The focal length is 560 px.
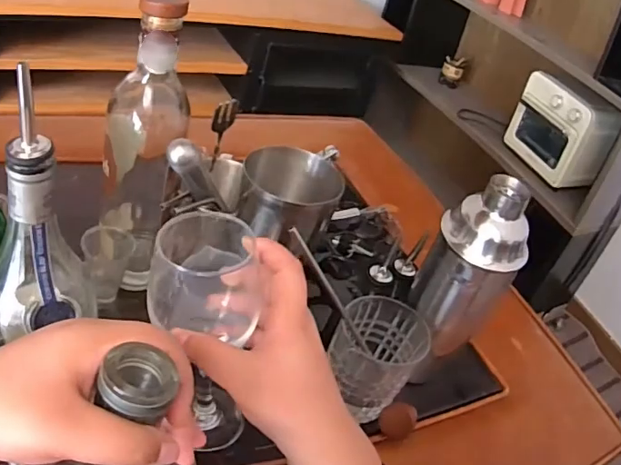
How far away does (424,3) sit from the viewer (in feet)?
6.697

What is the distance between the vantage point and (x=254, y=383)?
0.327 m

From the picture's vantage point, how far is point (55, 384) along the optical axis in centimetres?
20.6

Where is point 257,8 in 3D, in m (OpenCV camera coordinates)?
(-0.155, -0.696, 1.635)

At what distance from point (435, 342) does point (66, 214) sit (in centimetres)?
46.2

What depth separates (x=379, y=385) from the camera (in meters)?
0.481

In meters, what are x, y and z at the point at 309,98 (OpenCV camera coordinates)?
(0.002, -0.455, 1.869)

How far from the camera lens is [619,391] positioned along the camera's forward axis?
1.719 meters

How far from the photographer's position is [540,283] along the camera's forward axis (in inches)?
69.65

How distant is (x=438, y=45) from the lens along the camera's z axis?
2.137 meters

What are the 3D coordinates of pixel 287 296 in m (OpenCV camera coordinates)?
(-0.014, 0.041, 0.358)

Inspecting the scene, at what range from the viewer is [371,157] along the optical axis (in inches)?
37.65

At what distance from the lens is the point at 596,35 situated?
5.894ft

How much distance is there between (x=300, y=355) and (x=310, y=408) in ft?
0.112
